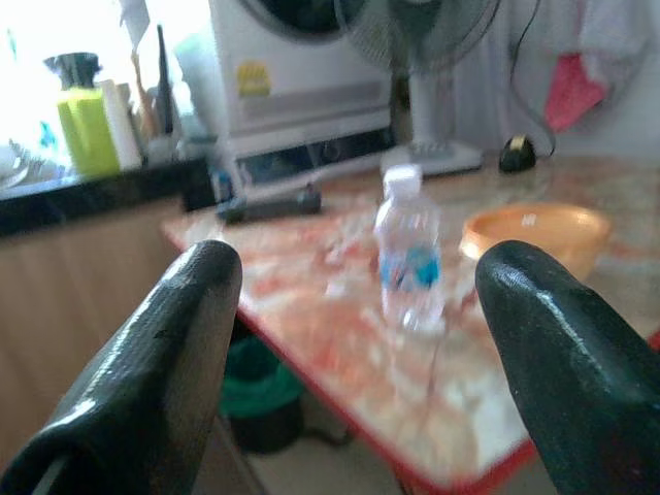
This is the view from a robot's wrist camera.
what depth is the spot at <636, 96> at
A rough figure will do.
=> Roughly 916mm.
580mm: is the bottle at <409, 254> farther than that from the camera? Reply YES or NO.
=> NO.
The bowl at <535, 236> or the spot at <518, 143>, farther from camera?
=> I think the spot at <518, 143>.
Quick one: depth of the spot at <572, 454>? A rough figure will do.
=> Somewhere near 65mm.
How far does the spot at <476, 419> lie from the point of view of this shot? A rough figure will do.
=> Looks like 253mm.
Quick one: depth of the spot at <94, 151>? A rough figure will do.
=> 1116mm.
How far is the spot at <251, 15> from where the picture was taken? A rough figure will do.
=> Roughly 1033mm from the viewpoint.
Where along the depth axis is the spot at <290, 23>, counting from the camera? A rough figure will do.
=> I'd estimate 1082mm.
